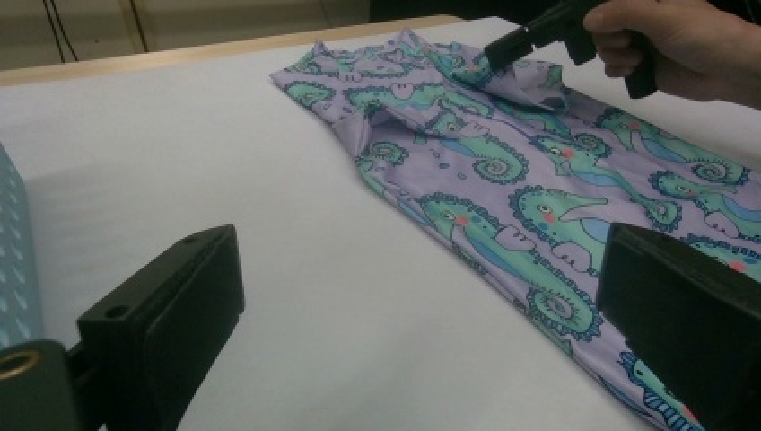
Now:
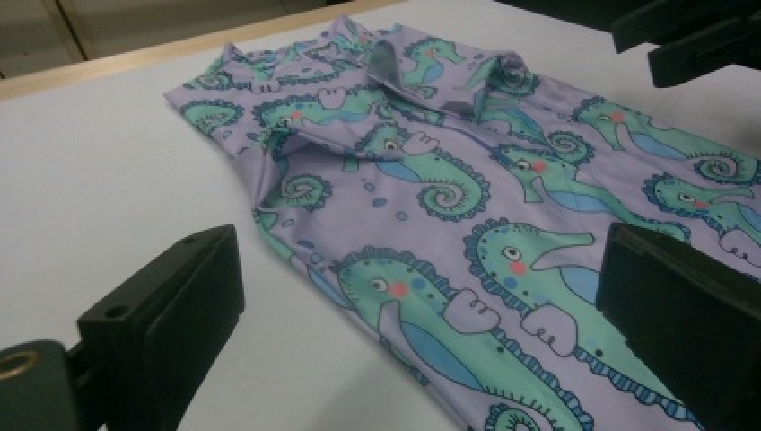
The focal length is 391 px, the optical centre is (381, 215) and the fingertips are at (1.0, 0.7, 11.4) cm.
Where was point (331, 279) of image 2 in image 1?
[415, 206]
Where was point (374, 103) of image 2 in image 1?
[436, 97]
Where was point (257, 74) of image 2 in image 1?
[341, 67]
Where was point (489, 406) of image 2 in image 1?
[529, 288]
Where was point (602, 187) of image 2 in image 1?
[616, 172]
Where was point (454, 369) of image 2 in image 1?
[505, 267]
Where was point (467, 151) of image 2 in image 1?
[511, 138]
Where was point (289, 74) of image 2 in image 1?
[367, 69]
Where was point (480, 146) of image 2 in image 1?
[521, 135]
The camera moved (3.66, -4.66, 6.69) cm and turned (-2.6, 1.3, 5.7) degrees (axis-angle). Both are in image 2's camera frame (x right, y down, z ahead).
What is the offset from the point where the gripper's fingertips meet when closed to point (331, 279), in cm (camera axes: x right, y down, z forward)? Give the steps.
Same point in image 1: (415, 206)
Lens distortion: small
With the camera's turn undone = (415, 206) rotated by (2.6, -1.3, -5.7) degrees = (404, 185)
Shift in y = 185 − 279 = -94 px
Pixels from centre = 185 − 215 = -30 px
Depth = (focal length × move down − pixels from centre × move ahead) ÷ shift = (391 × (-4.66) − (-30) × 6.69) ÷ (-94) = (-1822.06 − (-200.7)) ÷ (-94) = -1621.36 ÷ (-94) = 17.2 cm
Right of the camera = (x − centre x) × depth ÷ focal length = (331 − 381) × 17.2 ÷ 391 = -2.2 cm
Down from the camera = (y − centre y) × depth ÷ focal length = (279 − 215) × 17.2 ÷ 391 = 2.8 cm
From the fingertips = (right, down, depth) − fingertips = (-2.2, 2.8, 17.2) − (1.0, 0.7, 11.4) = (-3.2, 2.1, 5.8) cm
If I closed now, would that point be between the fingertips? no
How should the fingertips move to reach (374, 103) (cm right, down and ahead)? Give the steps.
Same point in image 1: (436, 97)
Lens distortion: small
With the camera's turn undone = (436, 97) rotated by (2.6, -1.3, -5.7) degrees = (415, 73)
Shift in x = 415 − 374 = 41 px
Pixels from centre = 415 − 381 = 34 px
Depth = (focal length × move right − pixels from centre × move ahead) ÷ shift = (391 × 3.66 − 34 × 6.69) ÷ 41 = (1431.06 − 227.46) ÷ 41 = 1203.6 ÷ 41 = 29.4 cm
Right of the camera = (x − centre x) × depth ÷ focal length = (374 − 381) × 29.4 ÷ 391 = -0.5 cm
Down from the camera = (y − centre y) × depth ÷ focal length = (103 − 215) × 29.4 ÷ 391 = -8.4 cm
From the fingertips = (right, down, depth) − fingertips = (-0.5, -8.4, 29.4) − (1.0, 0.7, 11.4) = (-1.5, -9.1, 18.0) cm
If I closed now, would that point be between the fingertips? no
